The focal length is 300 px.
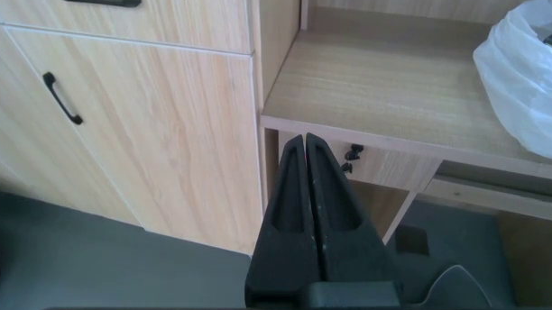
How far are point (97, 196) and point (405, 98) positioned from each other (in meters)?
0.864

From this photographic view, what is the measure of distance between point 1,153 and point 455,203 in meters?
1.532

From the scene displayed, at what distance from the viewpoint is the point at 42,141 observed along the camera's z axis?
691mm

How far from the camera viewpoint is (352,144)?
497 mm

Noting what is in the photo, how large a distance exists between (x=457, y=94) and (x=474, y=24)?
0.986 ft

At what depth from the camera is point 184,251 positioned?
1006mm

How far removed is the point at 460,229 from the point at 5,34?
4.565 ft

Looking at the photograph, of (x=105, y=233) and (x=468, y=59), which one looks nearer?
(x=468, y=59)

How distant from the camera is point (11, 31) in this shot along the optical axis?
0.463 metres

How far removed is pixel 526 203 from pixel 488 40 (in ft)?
0.969

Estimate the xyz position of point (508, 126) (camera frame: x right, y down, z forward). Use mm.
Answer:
(356, -44, 448)

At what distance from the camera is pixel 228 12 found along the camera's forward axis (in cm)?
37.3

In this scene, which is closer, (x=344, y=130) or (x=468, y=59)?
(x=344, y=130)

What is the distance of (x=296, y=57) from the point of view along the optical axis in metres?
0.607

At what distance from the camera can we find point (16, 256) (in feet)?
3.244

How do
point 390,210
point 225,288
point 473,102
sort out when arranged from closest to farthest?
1. point 473,102
2. point 390,210
3. point 225,288

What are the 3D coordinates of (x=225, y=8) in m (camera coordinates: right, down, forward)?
(-0.065, -0.185, 0.371)

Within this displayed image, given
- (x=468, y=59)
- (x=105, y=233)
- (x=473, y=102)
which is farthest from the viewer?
(x=105, y=233)

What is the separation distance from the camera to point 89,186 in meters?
0.816

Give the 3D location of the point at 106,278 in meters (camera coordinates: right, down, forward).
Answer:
(-0.565, 0.414, 0.945)

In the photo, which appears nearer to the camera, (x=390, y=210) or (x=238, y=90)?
(x=238, y=90)

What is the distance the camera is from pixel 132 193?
790mm

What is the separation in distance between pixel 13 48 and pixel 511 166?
833 millimetres
